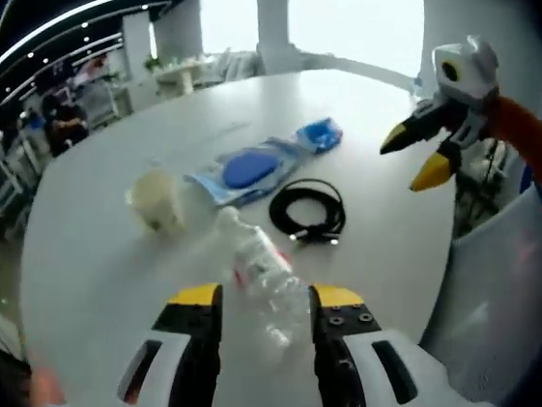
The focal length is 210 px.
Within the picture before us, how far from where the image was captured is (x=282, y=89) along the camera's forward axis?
0.881 metres

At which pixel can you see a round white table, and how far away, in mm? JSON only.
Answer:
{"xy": [121, 263], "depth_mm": 229}

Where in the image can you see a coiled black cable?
(307,209)

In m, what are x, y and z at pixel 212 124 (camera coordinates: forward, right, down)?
(0.557, -0.173, -0.234)

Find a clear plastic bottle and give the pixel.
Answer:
(261, 263)

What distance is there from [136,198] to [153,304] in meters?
0.137

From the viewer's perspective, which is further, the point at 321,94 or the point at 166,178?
the point at 321,94

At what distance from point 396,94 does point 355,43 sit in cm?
119.4

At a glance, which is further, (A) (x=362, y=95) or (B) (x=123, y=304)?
(A) (x=362, y=95)

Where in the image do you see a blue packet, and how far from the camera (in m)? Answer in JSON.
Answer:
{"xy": [318, 134], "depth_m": 0.458}

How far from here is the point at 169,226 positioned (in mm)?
246

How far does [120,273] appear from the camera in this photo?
217 millimetres

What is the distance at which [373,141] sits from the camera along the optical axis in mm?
491

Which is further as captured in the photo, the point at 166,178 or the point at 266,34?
the point at 266,34

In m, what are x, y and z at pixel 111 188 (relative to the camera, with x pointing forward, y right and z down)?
(0.350, -0.350, -0.033)

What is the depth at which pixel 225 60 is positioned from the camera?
223.7 cm

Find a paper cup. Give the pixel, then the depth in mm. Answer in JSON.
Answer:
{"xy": [156, 200], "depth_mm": 211}

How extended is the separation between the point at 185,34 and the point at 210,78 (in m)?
2.428

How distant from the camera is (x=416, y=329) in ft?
0.542

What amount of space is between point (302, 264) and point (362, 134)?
444mm

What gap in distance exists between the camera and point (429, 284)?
0.673 ft

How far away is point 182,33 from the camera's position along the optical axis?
3.102 meters
